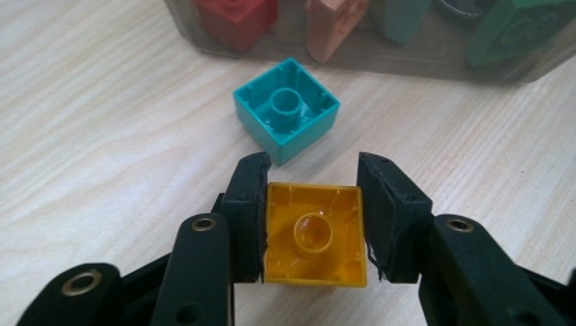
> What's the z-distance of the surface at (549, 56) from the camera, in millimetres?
132 mm
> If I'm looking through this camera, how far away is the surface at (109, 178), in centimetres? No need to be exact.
13 cm
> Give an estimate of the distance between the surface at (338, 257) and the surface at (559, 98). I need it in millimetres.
153 mm
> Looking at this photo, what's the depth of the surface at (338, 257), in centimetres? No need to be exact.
9 cm
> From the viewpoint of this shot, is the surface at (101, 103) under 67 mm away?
no
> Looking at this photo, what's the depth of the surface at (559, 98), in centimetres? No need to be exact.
15 cm
